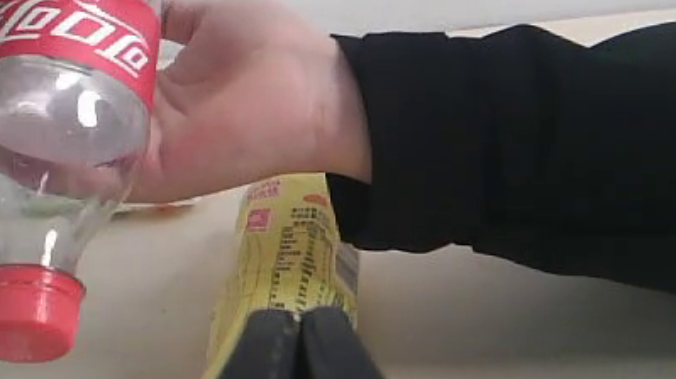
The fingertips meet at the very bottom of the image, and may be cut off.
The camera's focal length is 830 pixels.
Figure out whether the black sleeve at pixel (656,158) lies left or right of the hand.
right
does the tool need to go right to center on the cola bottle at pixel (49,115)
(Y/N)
N.
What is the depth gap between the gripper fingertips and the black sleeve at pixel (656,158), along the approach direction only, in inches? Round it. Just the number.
6
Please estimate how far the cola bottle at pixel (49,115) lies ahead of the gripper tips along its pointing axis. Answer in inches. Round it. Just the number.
5
